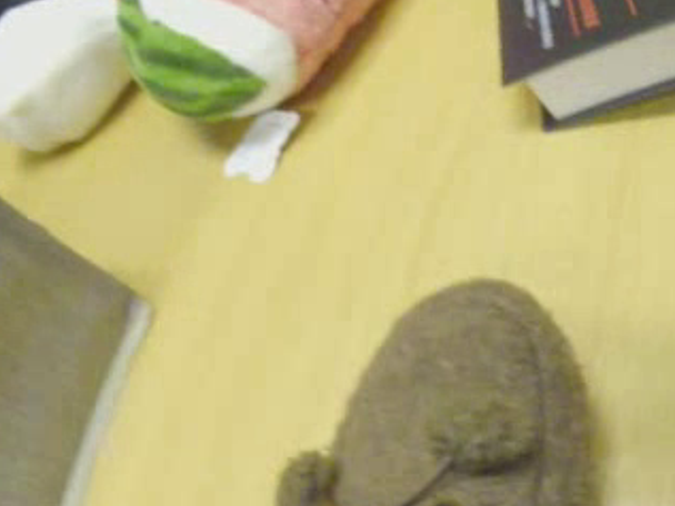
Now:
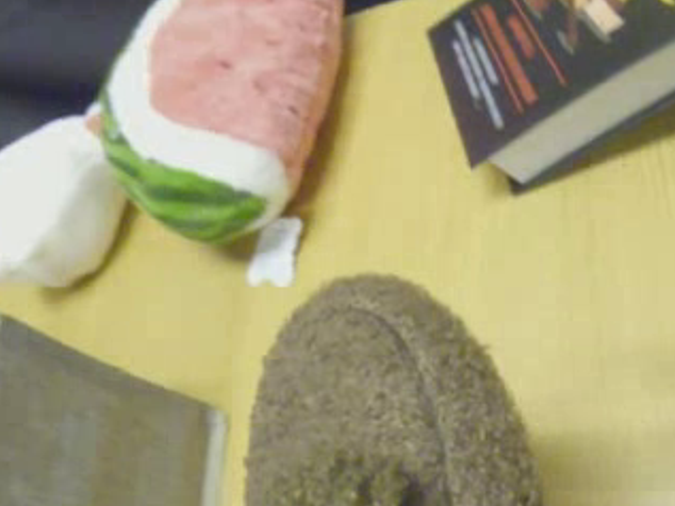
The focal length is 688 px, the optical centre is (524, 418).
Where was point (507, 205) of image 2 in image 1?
[535, 138]
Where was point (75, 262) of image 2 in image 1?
[60, 127]
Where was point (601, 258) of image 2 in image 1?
[626, 214]
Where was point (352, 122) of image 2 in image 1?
[388, 32]
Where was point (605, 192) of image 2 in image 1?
[649, 147]
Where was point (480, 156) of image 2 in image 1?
[517, 74]
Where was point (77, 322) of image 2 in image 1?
[44, 189]
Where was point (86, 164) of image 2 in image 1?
[99, 30]
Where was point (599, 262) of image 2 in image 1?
[622, 218]
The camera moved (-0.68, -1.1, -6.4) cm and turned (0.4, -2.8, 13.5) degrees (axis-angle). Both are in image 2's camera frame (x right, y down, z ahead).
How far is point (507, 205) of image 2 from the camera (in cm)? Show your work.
Same point in image 1: (535, 138)
Lens distortion: too large to triangulate
Depth by eye ≈ 36.1 cm
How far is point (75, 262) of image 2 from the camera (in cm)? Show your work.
Same point in image 1: (60, 127)
Lens distortion: too large to triangulate
Depth by eye ≈ 43.9 cm
